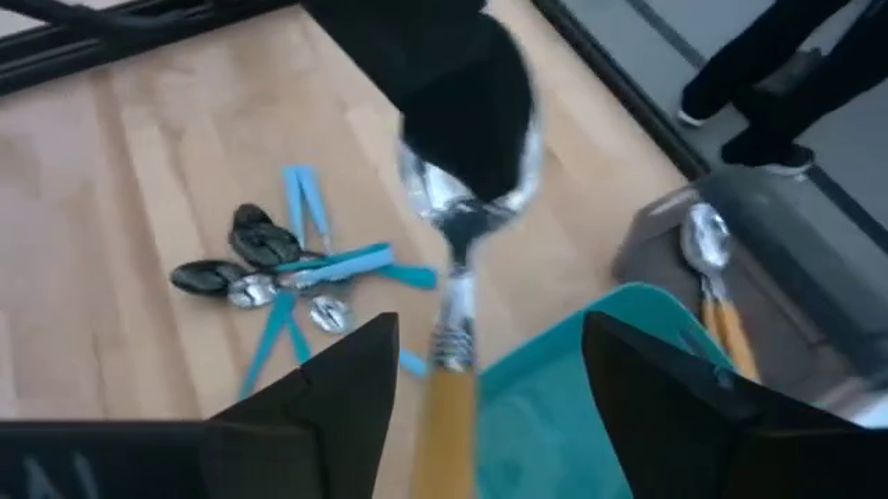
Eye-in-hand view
The gray bin at (791, 277) and the orange handle at (444, 415): which one is farther from the gripper's fingertips? Answer: the gray bin
Image-space vertical direction of the orange handle at (444, 415) relative to the orange-handled spoon at (465, 208): up or down? Answer: down
The gray bin at (791, 277) stays put; if you carried the orange-handled spoon at (465, 208) there, would you move it right or left across the image? Answer: right
Would you say the orange-handled spoon at (465, 208) is closer to the viewer than the gray bin at (791, 277), or farther from the viewer? Answer: closer
